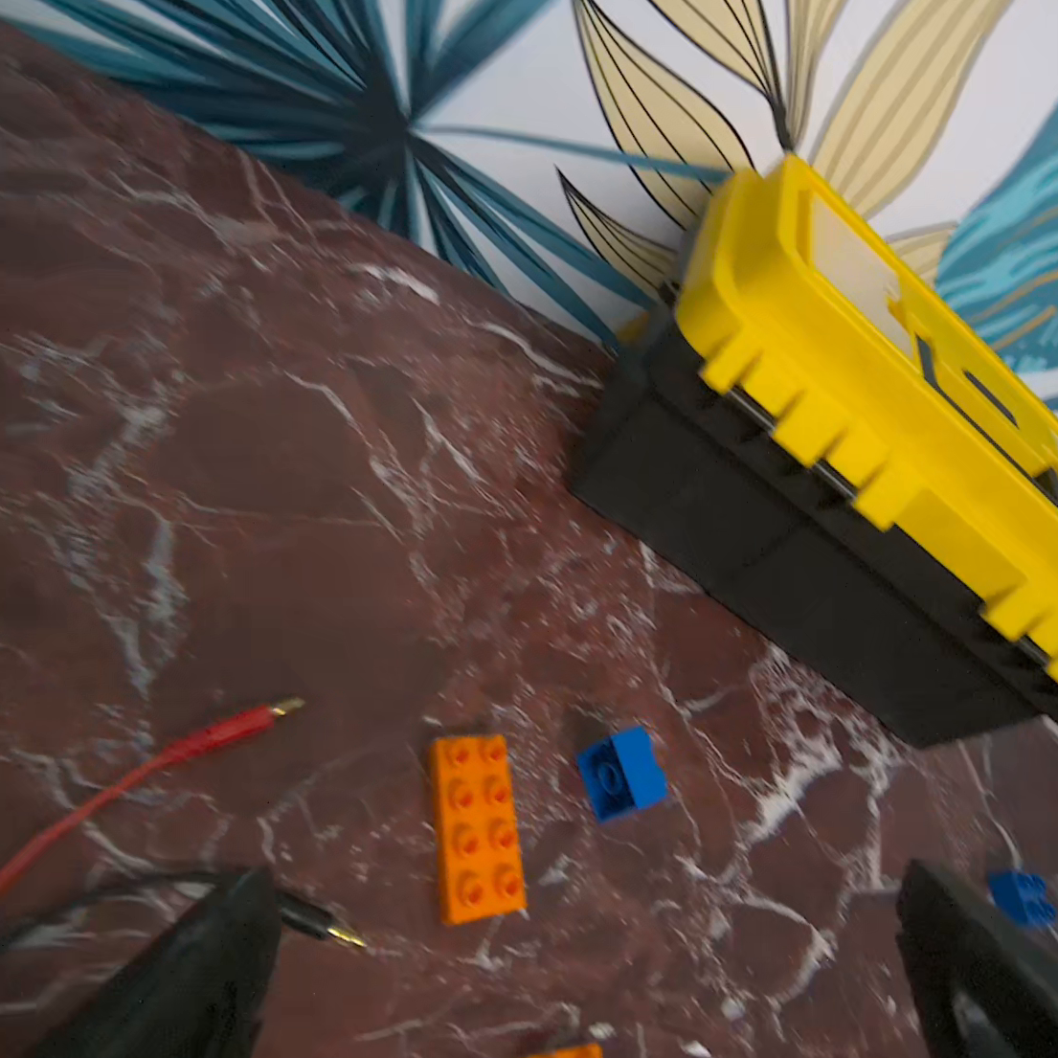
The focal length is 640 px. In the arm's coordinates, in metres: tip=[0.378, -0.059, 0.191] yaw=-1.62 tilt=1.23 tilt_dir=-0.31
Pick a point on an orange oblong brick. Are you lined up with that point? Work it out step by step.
Orange oblong brick: at (469, 765)
Going straight down, the gripper lands at: (271, 991)
Offset right in the picture ≈ 0.055 m
Offset up in the picture ≈ 0.076 m
Picture right, in the arm's axes = (cos(yaw), sin(yaw)) = (cos(-1.62), sin(-1.62)) = (-0.049, -0.999)
Picture up, in the arm's axes = (-sin(yaw), cos(yaw)) = (0.999, -0.049)
Move = offset right × picture right + offset up × picture up = 0.055 × (-0.049, -0.999) + 0.076 × (0.999, -0.049) = (0.073, -0.059) m
Target = tip + move = (0.378, -0.059) + (0.073, -0.059) = (0.451, -0.118) m
Distance to move = √(0.073² + (-0.059)²) = 0.094 m
Lined up (within 0.02 m)? 0.094 ≥ 0.02, so no
